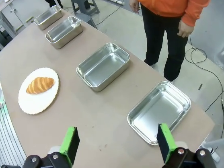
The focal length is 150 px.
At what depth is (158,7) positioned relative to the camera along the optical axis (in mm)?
651

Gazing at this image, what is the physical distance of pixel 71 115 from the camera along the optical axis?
1.658 ft

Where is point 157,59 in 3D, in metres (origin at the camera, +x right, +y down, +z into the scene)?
(0.487, -0.268, 1.493)

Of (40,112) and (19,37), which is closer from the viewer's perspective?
(40,112)

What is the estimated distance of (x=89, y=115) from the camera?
0.493 m

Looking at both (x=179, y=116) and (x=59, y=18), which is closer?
(x=179, y=116)

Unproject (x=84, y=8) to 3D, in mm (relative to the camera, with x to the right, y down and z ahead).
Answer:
(-431, -1196, 2042)

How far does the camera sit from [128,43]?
6.086 feet

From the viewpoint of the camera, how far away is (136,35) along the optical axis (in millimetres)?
1902

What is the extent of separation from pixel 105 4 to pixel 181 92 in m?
2.503

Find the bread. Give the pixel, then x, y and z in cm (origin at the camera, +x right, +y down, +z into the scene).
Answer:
(40, 85), at (-29.3, 0.4, 54.2)

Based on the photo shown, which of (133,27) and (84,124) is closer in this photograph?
(84,124)

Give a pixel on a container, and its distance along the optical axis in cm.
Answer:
[159, 111], 45.7 cm

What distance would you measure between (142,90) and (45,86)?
38.2 cm

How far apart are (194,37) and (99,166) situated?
1.960m

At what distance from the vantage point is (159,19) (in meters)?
0.873

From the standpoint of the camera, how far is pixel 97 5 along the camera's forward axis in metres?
2.453

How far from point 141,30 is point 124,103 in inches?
66.72

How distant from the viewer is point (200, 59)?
1.520m
